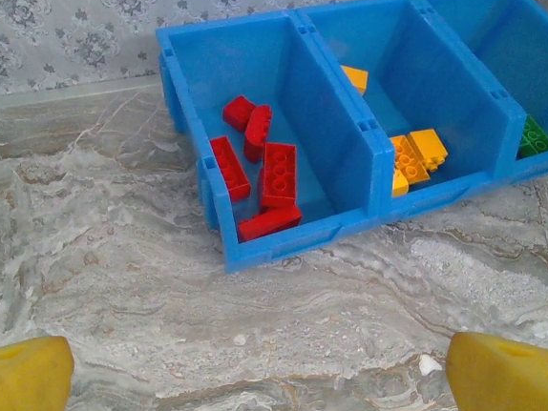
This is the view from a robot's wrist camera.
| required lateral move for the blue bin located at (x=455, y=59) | right |
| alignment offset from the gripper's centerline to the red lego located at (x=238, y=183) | left 0.7 inches; down 2.5 inches |
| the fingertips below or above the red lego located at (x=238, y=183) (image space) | below |
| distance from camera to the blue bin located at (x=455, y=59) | 15.5 inches |
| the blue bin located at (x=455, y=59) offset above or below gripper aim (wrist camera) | up 2.0 inches |
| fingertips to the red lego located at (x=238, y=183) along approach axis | 11.4 inches |
